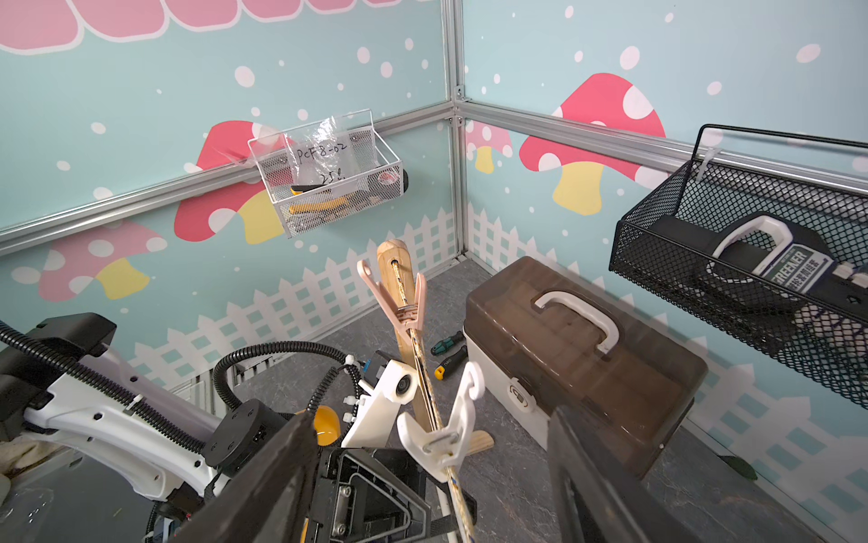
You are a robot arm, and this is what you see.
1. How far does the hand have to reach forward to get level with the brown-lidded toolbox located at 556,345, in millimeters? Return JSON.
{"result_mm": 290}
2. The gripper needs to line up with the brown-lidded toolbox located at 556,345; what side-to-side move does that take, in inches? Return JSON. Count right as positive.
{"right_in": 7}
